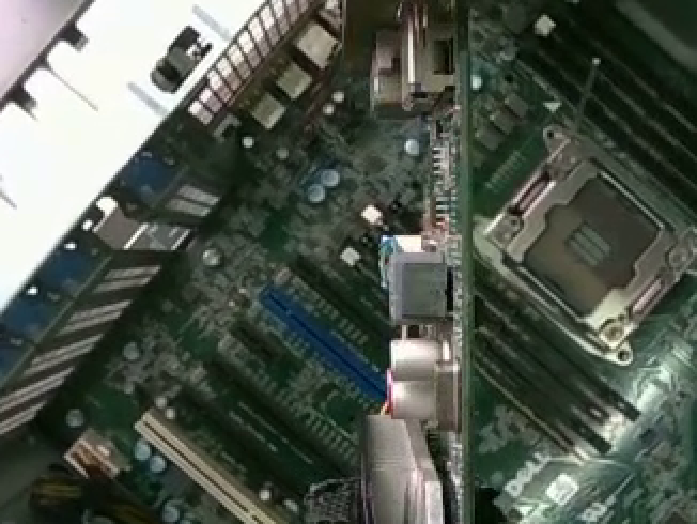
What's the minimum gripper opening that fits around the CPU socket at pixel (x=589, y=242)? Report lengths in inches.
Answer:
3.2 inches
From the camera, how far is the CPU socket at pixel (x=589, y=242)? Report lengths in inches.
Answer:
15.5 inches
